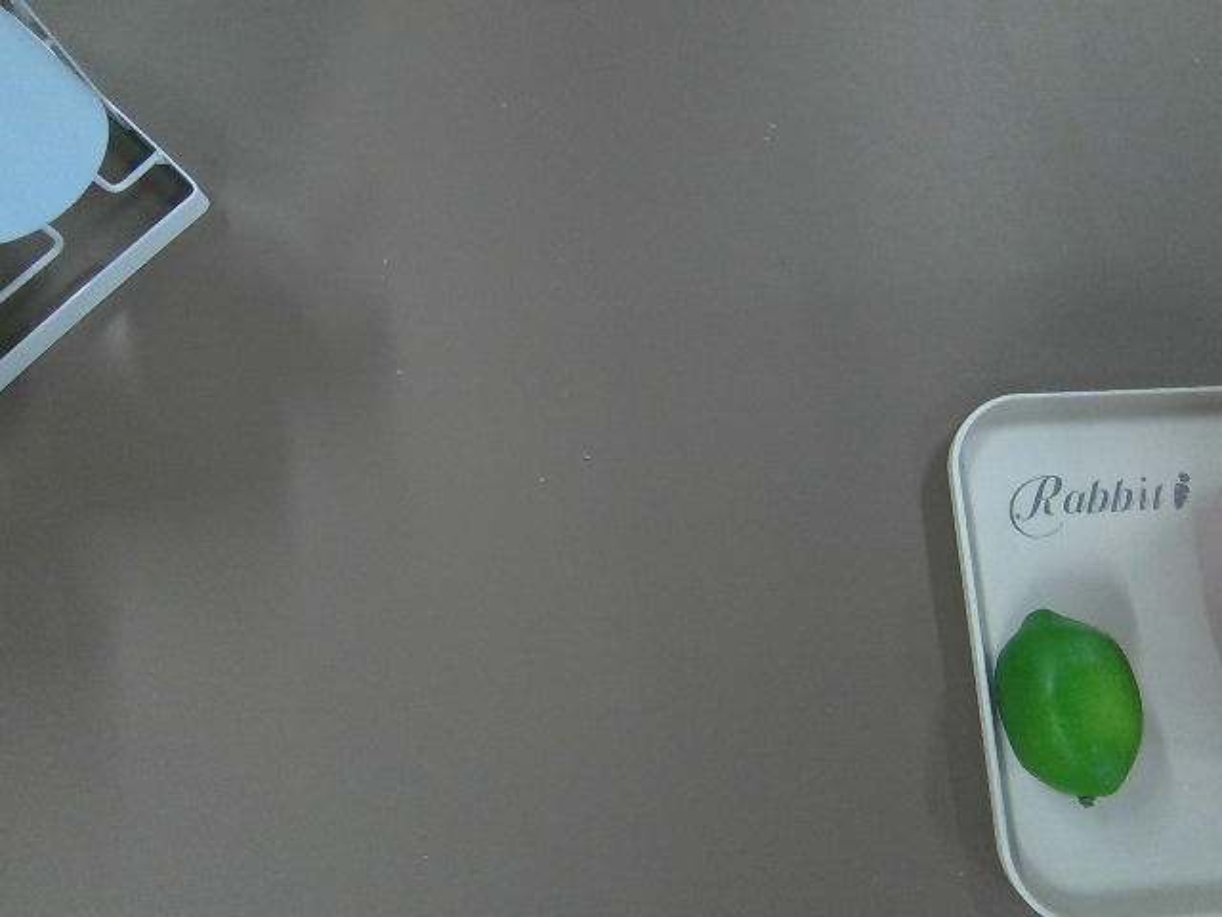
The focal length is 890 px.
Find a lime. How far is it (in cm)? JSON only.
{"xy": [1066, 696], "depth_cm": 33.5}
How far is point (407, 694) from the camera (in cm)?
36.0
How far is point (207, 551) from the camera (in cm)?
36.5
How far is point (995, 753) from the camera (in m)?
0.364
